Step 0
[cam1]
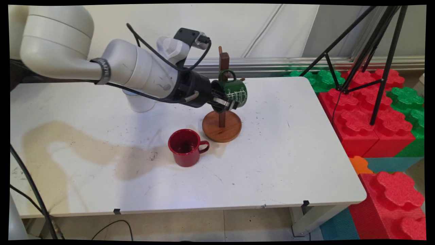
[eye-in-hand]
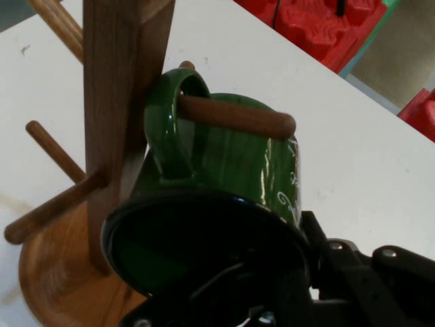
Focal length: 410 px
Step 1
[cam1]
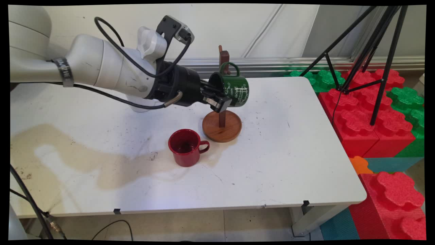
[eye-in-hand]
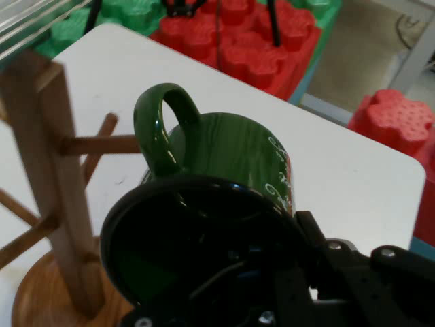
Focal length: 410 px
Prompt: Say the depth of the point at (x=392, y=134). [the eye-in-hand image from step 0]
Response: Approx. 59.0 cm.

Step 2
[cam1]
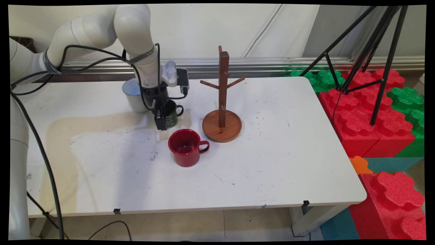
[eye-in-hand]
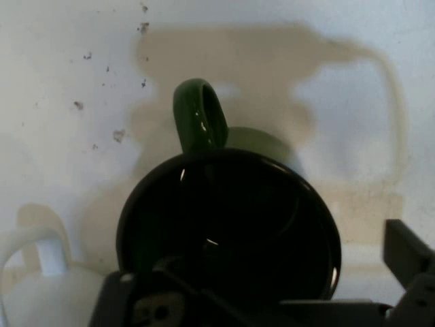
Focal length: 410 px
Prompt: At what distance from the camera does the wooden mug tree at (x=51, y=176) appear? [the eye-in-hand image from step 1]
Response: Approx. 22.4 cm.

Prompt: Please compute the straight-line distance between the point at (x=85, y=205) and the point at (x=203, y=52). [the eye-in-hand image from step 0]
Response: Approx. 28.9 cm.

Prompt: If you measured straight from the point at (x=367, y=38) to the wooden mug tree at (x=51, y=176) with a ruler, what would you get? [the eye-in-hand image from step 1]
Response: Approx. 184.2 cm.

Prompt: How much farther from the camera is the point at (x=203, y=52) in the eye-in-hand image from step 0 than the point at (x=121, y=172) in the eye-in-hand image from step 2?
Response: 33.9 cm.

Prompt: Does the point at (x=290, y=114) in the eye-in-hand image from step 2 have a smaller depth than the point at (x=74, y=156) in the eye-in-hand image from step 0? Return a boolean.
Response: True

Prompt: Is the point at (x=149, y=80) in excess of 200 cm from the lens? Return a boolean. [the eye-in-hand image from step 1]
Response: False

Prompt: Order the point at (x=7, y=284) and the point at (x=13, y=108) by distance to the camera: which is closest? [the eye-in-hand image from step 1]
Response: The point at (x=13, y=108).

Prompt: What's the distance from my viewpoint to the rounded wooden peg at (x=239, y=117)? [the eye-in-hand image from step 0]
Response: Approx. 14.1 cm.

